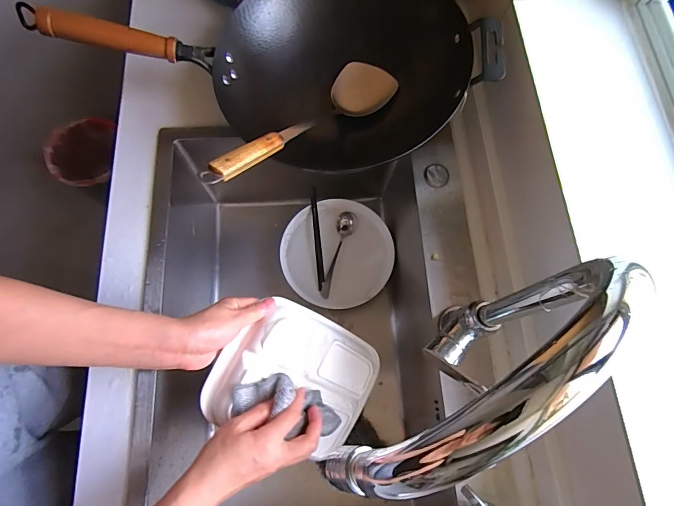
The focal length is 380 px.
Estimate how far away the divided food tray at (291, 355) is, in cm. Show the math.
Edges: (222, 350), (359, 417)
Physical size: about 19.7 cm
Size in pixels = sqrt((359 - 222)^2 + (417 - 350)^2) = 153 px
Depth = focal length * physical size / size in pixels = 380 * 19.7 / 153 = 48.9 cm
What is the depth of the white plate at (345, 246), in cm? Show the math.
Edges: (279, 254), (395, 254)
Physical size: about 21.2 cm
Size in pixels = 395 - 279 = 116 px
Depth = focal length * physical size / size in pixels = 380 * 21.2 / 116 = 69.4 cm
